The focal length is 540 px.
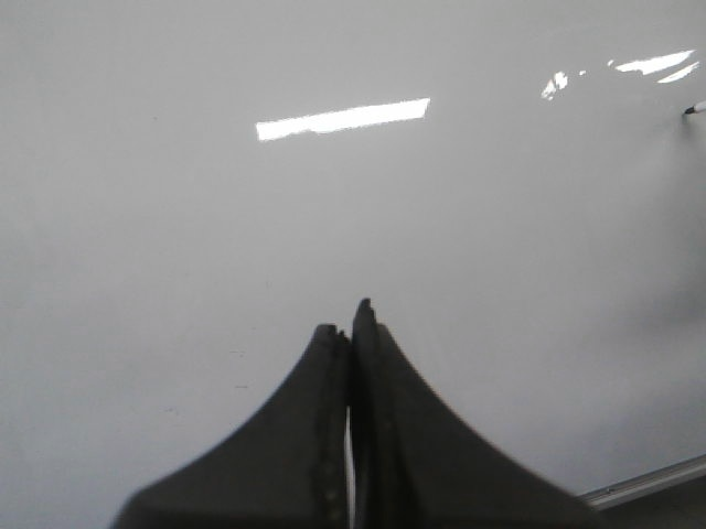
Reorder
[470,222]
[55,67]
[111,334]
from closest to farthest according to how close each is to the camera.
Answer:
[55,67], [111,334], [470,222]

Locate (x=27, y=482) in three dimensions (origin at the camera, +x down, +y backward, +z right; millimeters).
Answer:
(153, -344, -206)

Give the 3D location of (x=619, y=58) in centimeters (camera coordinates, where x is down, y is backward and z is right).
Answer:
(-13.0, -39.2, 19.1)

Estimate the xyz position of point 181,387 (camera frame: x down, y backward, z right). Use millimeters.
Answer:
(97, -358, -113)

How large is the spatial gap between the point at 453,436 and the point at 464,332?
1.074ft

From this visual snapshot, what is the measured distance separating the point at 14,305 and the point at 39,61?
0.147 m

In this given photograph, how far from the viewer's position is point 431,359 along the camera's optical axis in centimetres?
39.3

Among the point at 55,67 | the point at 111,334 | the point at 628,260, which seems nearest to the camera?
the point at 55,67

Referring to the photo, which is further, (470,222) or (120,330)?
(470,222)

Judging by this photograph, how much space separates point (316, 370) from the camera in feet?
0.330

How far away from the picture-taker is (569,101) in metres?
0.390

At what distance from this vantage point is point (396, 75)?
0.366 m

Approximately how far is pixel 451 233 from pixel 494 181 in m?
0.048

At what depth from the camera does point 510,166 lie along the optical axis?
0.388 metres

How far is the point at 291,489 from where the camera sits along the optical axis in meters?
0.060

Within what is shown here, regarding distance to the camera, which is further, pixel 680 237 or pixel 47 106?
pixel 680 237

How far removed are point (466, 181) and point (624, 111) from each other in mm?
130

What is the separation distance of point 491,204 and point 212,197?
0.194m

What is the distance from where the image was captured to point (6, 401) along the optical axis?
33.5cm

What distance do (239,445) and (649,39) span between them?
431mm

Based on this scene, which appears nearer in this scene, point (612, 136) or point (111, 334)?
point (111, 334)

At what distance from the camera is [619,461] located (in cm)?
43.4

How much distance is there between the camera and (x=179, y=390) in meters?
0.357
